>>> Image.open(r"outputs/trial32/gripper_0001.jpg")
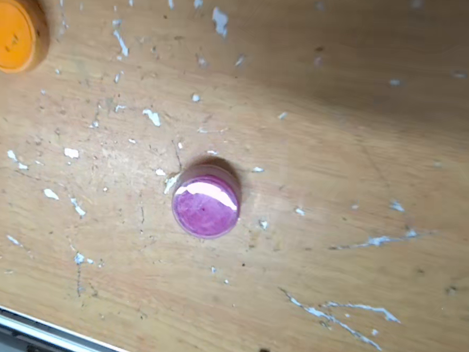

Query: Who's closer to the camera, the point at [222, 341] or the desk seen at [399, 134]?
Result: the desk seen at [399, 134]
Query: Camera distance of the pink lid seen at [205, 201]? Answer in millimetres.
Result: 172mm
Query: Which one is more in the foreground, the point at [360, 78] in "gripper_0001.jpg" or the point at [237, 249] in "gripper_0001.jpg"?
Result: the point at [360, 78] in "gripper_0001.jpg"
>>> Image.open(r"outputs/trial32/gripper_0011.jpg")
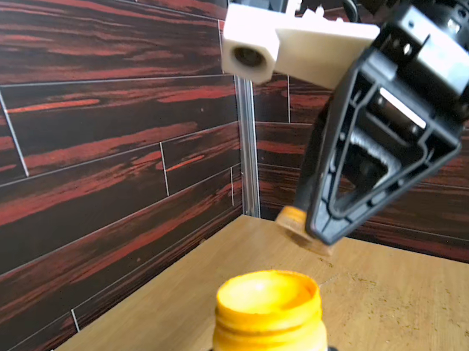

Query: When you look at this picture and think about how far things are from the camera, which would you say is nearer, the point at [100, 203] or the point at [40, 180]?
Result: the point at [40, 180]
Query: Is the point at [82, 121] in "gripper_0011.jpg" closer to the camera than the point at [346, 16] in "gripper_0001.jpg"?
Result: no
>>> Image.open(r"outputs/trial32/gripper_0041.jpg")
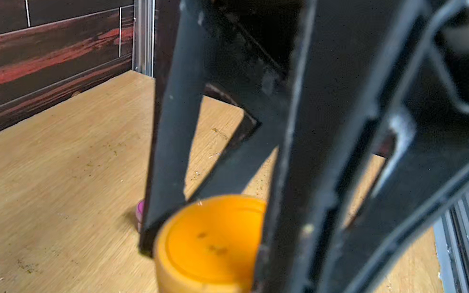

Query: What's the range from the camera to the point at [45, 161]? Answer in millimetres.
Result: 481mm
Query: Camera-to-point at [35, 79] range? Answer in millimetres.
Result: 552mm
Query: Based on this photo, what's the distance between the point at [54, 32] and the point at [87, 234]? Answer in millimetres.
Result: 358mm
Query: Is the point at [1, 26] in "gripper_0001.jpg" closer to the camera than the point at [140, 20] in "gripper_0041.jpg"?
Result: yes
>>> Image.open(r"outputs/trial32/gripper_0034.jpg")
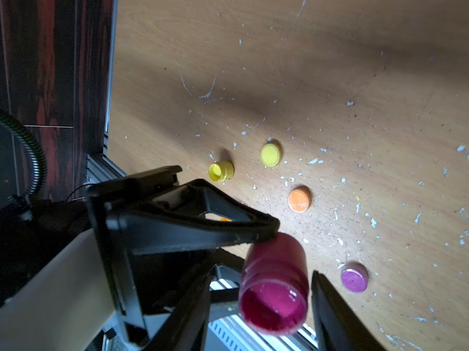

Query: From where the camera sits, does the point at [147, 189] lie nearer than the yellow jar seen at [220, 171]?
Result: yes
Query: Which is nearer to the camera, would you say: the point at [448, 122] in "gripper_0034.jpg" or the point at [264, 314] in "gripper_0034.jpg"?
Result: the point at [264, 314] in "gripper_0034.jpg"
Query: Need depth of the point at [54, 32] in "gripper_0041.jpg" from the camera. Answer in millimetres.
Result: 551mm
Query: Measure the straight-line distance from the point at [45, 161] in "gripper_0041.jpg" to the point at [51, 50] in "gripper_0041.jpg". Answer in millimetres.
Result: 206mm
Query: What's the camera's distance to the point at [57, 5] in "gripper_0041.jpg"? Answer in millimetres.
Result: 537mm
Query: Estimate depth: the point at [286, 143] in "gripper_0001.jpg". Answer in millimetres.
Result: 173mm
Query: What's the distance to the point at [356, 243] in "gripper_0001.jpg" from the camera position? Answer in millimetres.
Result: 191mm
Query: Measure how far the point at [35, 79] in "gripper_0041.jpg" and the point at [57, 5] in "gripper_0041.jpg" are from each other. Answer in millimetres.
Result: 127mm
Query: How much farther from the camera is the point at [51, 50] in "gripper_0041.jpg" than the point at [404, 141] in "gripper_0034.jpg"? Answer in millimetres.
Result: 360mm
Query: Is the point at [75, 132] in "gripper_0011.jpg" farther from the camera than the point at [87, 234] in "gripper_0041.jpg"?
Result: yes
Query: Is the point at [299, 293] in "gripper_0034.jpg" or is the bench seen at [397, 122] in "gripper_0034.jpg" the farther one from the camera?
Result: the bench seen at [397, 122] in "gripper_0034.jpg"
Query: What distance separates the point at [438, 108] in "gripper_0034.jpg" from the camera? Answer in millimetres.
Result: 180mm
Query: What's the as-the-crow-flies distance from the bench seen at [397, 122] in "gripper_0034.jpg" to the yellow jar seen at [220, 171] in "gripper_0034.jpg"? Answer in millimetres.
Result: 244mm
